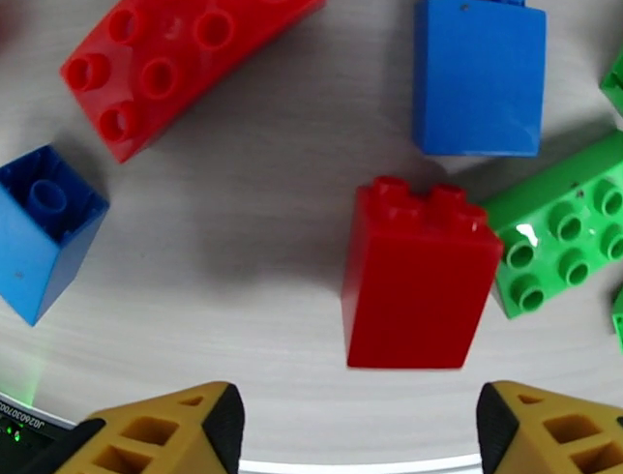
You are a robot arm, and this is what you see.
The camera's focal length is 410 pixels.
Is pixel (608, 41) less than 40 millimetres from the camera? Return a boolean. -> False
Distance of pixel (598, 228) from the lens? Use millimetres. -> ~95 millimetres
Guess how far pixel (497, 126) is from the lens. Use millimetres. -> ~88 millimetres
Please tell me the depth of pixel (489, 160) as seen from the camera. Use millimetres. -> ~107 millimetres
depth of pixel (370, 460)
Use millimetres. -> ~162 millimetres
